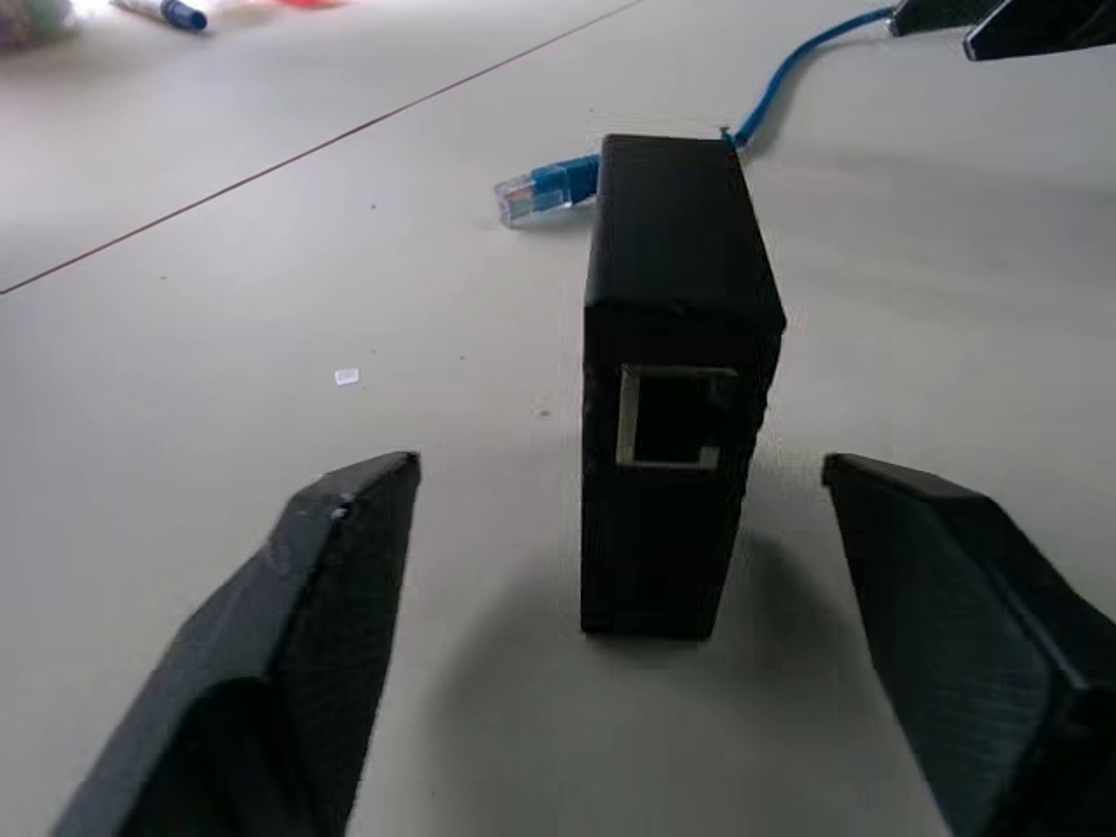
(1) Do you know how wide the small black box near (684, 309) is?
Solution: Around 0.8 inches.
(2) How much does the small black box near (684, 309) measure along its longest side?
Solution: Around 3.1 inches.
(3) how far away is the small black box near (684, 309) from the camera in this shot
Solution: Around 2.9 inches.
